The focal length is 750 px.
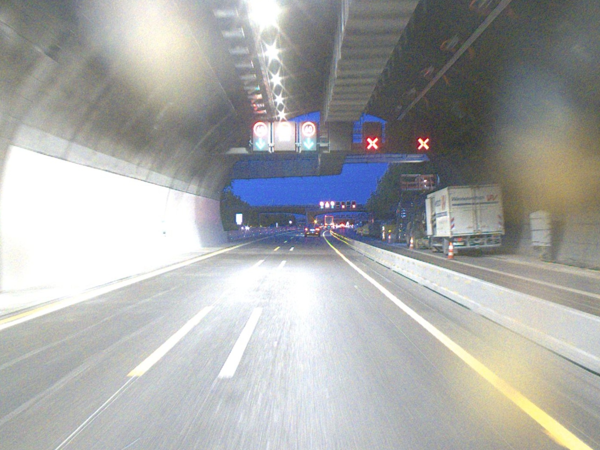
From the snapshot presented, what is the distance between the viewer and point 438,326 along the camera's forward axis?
11.3 m

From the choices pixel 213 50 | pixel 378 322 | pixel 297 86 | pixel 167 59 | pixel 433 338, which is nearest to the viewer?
pixel 433 338

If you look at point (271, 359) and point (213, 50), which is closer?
point (271, 359)

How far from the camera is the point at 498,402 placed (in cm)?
661

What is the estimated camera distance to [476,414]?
20.2ft

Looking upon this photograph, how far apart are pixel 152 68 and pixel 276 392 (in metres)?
15.7

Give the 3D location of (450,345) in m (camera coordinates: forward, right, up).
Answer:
(9.63, 1.94, -1.47)

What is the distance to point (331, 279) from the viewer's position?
67.7ft

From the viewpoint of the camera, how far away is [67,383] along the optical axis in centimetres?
730

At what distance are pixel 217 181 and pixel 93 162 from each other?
2619cm

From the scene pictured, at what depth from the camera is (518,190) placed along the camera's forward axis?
36.0 metres

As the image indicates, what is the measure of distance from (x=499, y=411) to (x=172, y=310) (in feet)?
25.9

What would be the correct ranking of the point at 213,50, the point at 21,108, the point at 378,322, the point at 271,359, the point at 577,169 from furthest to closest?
the point at 577,169, the point at 213,50, the point at 21,108, the point at 378,322, the point at 271,359

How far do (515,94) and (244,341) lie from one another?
67.8ft

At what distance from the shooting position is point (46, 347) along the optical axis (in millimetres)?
9326

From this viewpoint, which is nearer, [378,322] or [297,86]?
[378,322]

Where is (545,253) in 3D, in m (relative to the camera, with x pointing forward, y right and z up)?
(30.10, 9.93, -1.09)

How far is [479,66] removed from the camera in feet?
90.0

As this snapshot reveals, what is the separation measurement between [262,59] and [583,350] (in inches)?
822

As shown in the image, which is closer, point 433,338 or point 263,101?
point 433,338

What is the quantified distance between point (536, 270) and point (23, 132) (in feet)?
55.0

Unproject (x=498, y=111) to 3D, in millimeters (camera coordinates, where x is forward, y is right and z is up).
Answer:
(30874, 8233, 4470)

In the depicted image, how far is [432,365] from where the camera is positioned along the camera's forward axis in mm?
8248
